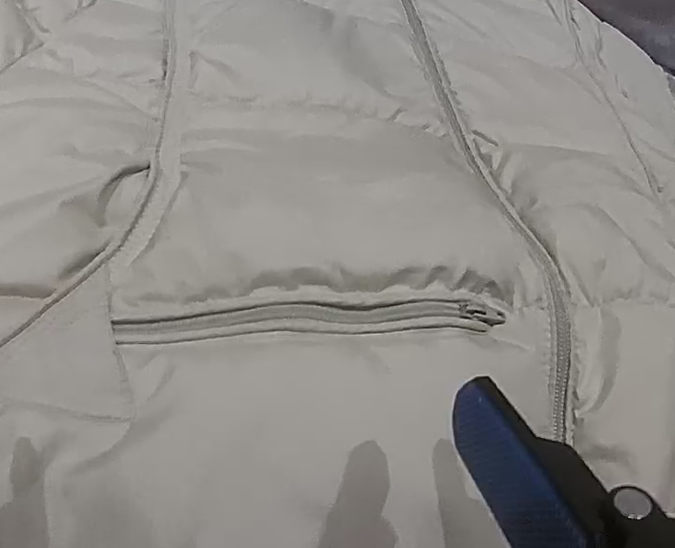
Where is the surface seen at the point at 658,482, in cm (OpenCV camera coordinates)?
(13.5, 8.5, 19.2)

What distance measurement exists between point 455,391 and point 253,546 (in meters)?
0.07

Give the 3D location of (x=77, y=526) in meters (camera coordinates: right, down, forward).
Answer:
(-0.060, 0.064, 0.117)

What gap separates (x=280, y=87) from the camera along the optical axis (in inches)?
9.35

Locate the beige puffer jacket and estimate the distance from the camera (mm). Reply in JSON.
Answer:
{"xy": [224, 202], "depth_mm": 182}

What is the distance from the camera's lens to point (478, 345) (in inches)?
6.97

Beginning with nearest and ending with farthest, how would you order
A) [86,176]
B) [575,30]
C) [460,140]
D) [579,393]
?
[86,176] → [579,393] → [460,140] → [575,30]

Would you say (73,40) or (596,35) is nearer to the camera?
(73,40)

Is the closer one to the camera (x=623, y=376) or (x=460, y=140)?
(x=623, y=376)

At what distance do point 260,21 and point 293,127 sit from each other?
80mm

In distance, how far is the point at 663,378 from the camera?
214 millimetres

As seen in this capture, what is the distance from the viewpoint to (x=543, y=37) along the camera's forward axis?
37.1 centimetres

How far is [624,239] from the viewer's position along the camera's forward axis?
254 mm

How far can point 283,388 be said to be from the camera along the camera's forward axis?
0.484 feet

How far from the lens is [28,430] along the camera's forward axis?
12.5 cm

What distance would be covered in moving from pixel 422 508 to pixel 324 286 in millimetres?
72

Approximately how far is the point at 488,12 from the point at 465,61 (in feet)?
0.26

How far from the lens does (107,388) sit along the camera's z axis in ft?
0.46
